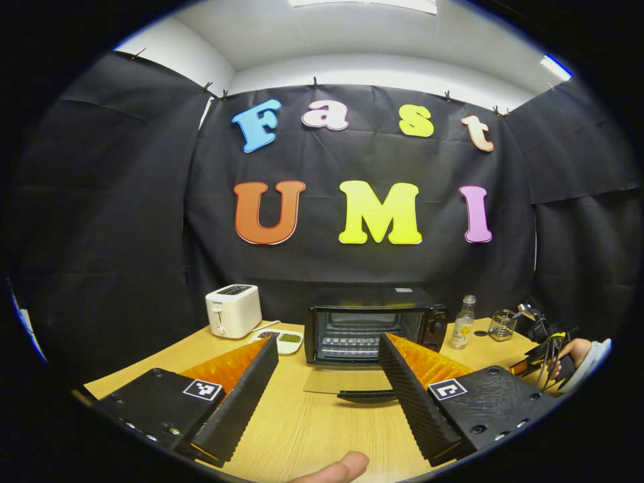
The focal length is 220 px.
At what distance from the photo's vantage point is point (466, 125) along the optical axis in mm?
789

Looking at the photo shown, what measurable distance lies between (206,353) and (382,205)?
0.834 metres

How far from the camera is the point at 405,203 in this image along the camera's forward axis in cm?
81.3

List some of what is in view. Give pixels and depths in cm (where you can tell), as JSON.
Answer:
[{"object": "table", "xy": [306, 430]}, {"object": "small dish", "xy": [287, 340], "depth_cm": 57.1}, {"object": "oven", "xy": [374, 326], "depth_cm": 61.0}]

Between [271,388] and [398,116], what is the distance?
1255 millimetres

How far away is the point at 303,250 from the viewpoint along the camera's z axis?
32.38 inches

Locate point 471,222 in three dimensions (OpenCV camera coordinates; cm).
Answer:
(63.3, -9.6, 75.5)

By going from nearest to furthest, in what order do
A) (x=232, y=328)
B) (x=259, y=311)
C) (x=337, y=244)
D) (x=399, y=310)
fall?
(x=399, y=310) → (x=232, y=328) → (x=259, y=311) → (x=337, y=244)

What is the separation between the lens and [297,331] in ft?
2.231

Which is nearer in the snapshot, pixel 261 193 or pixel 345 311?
pixel 345 311

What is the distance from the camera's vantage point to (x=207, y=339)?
0.524 meters

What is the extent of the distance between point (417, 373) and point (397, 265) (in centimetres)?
74.9

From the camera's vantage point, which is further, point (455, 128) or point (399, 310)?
point (455, 128)

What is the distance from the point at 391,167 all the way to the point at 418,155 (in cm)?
15.9

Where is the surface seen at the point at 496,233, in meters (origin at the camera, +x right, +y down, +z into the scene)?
(0.787, -0.048, 0.742)

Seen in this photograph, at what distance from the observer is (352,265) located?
804mm

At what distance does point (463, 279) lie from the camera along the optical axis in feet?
2.470

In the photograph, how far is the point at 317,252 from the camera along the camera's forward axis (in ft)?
2.686
